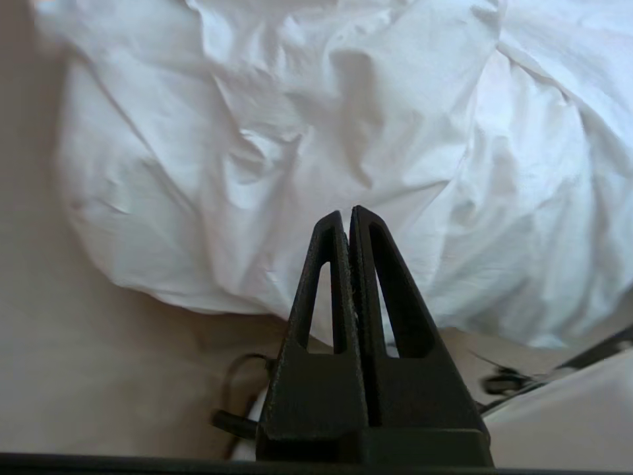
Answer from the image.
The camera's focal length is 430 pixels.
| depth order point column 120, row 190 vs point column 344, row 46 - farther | Point column 120, row 190 |
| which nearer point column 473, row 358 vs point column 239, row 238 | Point column 239, row 238 |
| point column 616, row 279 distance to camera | 0.697 meters |
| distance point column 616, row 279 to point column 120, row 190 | 0.745 meters |
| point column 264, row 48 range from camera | 0.395 meters |
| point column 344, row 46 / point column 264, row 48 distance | 0.075 meters |
